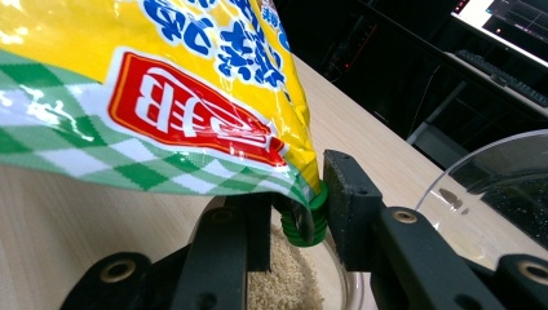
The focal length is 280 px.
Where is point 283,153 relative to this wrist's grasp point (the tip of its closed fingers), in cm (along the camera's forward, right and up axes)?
(-3.3, -0.6, 0.7)

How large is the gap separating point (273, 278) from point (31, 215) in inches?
6.07

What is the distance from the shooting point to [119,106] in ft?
0.163

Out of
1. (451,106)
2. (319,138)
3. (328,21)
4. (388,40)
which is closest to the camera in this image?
(319,138)

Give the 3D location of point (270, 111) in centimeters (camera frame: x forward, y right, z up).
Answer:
(7.6, -0.1, 1.2)

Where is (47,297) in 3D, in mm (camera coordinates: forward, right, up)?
(145, -117, -74)

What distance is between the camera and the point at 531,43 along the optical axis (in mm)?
1208

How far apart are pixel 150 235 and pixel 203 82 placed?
0.163m

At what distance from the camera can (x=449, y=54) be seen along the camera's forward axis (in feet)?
3.635

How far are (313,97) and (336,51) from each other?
147.2 cm

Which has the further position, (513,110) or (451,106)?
(451,106)

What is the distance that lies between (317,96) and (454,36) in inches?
53.04

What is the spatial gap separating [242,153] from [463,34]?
1.738 m

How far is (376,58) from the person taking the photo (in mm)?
1792

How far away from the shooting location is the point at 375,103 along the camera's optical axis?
71.73 inches

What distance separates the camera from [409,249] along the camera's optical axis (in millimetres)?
61

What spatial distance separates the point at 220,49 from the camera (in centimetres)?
6.7

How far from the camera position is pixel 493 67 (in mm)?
1284

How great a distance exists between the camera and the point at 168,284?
0.062 m

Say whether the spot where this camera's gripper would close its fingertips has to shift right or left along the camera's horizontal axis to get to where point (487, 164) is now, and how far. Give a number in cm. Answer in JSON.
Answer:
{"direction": "right", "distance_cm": 8.1}

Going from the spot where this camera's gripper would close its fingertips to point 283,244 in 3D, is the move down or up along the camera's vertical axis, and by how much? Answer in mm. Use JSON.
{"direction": "down", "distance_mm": 35}

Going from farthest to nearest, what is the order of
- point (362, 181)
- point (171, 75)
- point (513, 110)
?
point (513, 110)
point (362, 181)
point (171, 75)

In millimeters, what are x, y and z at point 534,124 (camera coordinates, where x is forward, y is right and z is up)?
(831, 777, 91)

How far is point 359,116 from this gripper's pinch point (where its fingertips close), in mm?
442

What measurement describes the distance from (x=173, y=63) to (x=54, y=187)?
0.612ft

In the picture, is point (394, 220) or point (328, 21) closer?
point (394, 220)

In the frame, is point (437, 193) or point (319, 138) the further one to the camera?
point (319, 138)
